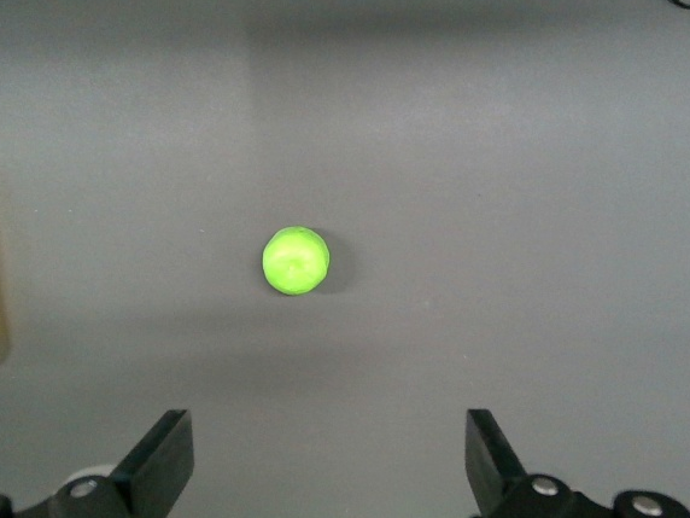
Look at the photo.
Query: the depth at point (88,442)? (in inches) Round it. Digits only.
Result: 25
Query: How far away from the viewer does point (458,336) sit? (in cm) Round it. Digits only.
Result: 59
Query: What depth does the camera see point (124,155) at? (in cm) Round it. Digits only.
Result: 56
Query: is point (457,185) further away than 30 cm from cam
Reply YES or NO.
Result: YES.
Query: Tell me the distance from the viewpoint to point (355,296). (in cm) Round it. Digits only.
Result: 59
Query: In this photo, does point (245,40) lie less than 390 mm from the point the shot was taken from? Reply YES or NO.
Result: NO.
